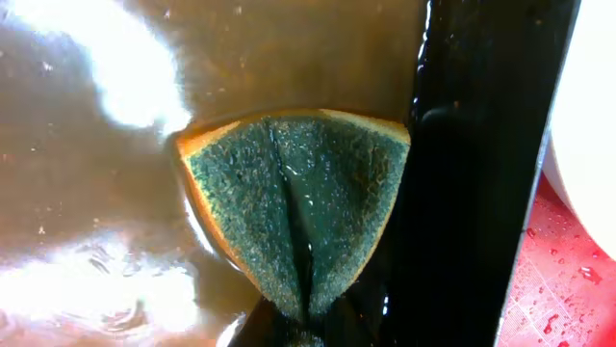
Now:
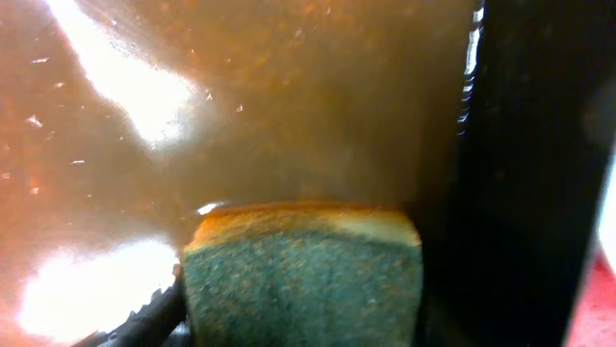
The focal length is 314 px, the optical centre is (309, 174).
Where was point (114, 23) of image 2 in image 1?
out of view
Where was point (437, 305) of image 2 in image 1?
on the gripper
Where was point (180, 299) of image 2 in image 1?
on the gripper
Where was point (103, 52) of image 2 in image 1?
out of view
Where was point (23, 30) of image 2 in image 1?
out of view
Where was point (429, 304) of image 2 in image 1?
on the gripper
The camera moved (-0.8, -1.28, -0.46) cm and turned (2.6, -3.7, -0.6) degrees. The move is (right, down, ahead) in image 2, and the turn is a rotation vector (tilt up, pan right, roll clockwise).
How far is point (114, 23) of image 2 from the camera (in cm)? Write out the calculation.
In image 1: out of view, so can't triangulate
Depth by eye ≈ 8.1 cm
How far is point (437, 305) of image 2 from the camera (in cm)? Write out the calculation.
In image 1: it moves with the camera, so can't triangulate
Depth by eye ≈ 7.0 cm
